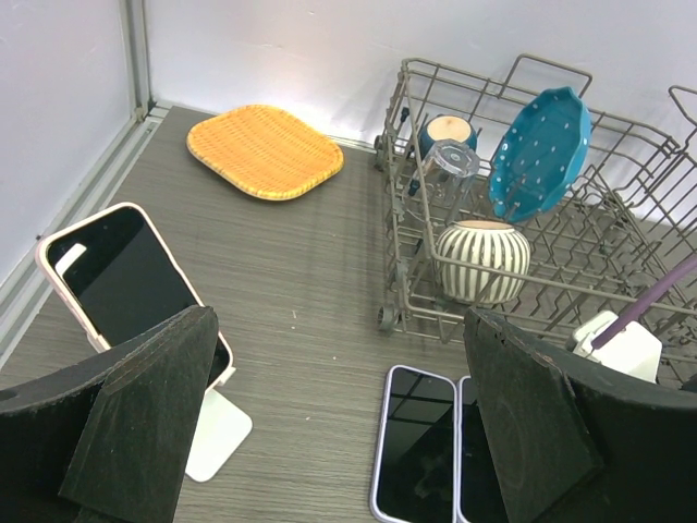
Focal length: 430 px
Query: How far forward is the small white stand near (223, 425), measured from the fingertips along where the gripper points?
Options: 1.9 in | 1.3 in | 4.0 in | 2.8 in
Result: 1.9 in
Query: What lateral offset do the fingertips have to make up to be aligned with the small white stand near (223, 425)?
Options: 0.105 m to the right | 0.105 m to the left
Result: 0.105 m to the left
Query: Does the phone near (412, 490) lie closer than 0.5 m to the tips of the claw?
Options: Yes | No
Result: Yes
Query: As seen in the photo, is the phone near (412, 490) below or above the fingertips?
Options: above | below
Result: below
